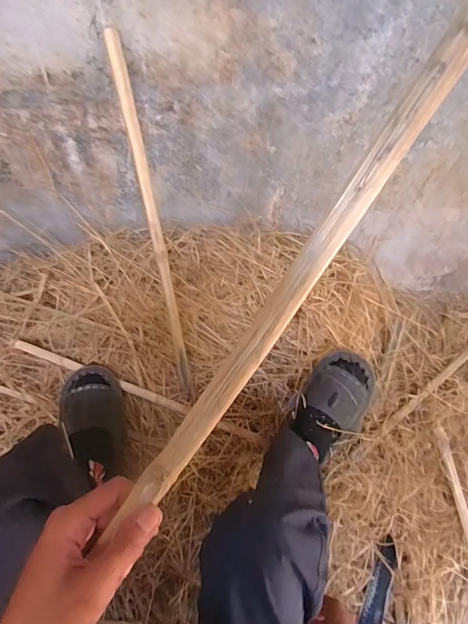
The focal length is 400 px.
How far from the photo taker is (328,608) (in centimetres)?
68.0

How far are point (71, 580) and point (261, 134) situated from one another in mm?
747

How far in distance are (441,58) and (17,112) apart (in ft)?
2.364

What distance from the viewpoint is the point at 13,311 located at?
0.946m

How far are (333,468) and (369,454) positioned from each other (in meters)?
0.087

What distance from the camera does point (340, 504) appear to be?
0.812 m

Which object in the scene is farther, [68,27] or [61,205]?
[61,205]

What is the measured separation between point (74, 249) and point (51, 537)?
771mm

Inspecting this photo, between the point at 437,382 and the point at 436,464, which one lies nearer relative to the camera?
the point at 436,464

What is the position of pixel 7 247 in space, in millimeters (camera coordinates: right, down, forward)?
(-567, -159, 997)

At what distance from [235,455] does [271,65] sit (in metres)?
0.724

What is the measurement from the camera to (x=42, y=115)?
2.356ft

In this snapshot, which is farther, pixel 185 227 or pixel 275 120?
pixel 185 227

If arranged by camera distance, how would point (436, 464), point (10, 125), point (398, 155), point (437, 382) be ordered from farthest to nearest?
point (437, 382), point (436, 464), point (10, 125), point (398, 155)

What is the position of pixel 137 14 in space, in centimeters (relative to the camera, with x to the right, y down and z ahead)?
(-14.1, -43.2, 60.0)

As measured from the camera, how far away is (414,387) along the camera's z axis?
3.193ft

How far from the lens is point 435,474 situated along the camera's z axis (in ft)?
2.778

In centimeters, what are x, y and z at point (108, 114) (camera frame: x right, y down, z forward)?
(-22.5, -35.1, 72.6)

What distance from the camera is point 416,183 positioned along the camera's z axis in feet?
2.822

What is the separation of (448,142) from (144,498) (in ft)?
2.673

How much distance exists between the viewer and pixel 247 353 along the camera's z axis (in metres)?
0.269

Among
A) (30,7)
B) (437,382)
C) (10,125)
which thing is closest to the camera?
(30,7)

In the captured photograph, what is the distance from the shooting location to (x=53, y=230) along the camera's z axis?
0.940 m
